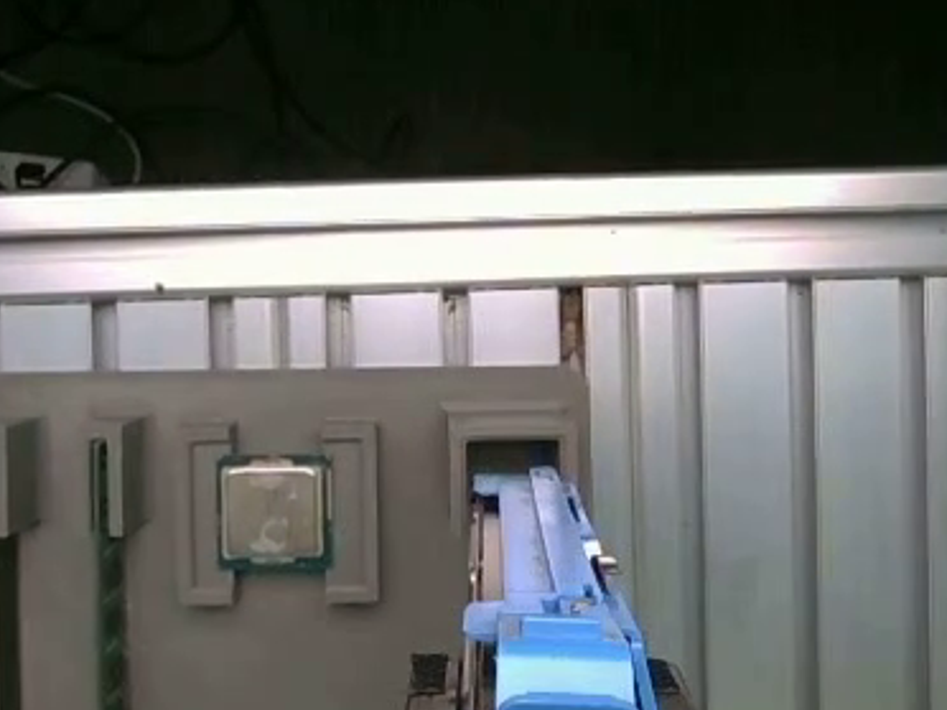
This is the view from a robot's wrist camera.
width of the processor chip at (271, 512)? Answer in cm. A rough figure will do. 4 centimeters
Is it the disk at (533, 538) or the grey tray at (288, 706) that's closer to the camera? The disk
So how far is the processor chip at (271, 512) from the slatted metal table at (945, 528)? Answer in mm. 234 millimeters
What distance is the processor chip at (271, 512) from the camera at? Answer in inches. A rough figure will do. 13 inches
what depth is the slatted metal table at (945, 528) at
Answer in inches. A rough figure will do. 14 inches
